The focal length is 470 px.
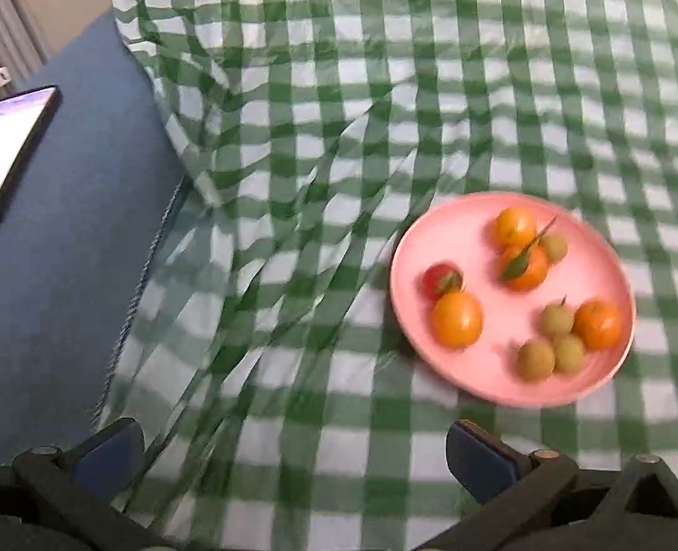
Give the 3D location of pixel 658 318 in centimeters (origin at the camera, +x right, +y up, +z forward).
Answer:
(27.5, -3.0, 32.7)

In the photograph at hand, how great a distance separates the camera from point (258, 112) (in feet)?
1.631

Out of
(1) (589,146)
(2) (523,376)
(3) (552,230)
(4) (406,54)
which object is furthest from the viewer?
(4) (406,54)

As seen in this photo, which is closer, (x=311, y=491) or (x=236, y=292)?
(x=311, y=491)

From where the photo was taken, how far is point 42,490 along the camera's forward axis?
0.216 ft

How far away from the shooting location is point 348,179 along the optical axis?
17.49 inches

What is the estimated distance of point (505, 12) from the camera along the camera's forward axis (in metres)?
0.506

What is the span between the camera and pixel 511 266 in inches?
13.30

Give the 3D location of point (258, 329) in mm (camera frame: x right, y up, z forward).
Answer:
(-59, -40, 339)

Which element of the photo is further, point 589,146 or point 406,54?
point 406,54

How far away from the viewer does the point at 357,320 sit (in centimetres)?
34.9

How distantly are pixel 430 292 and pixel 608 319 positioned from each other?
13.8 centimetres

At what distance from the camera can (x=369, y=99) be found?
52.1cm

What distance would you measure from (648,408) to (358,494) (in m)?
0.224

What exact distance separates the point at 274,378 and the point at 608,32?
0.593 m

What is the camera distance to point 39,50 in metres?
0.749

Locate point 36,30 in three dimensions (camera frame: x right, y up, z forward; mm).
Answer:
(-622, 540, 731)

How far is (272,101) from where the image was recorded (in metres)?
0.506

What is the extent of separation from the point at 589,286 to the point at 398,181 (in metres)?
0.203

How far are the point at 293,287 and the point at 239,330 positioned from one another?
5.7 centimetres

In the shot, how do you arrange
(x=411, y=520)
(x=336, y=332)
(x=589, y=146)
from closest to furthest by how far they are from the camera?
(x=411, y=520) < (x=336, y=332) < (x=589, y=146)

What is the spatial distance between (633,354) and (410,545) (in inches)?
8.80

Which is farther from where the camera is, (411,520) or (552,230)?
(552,230)
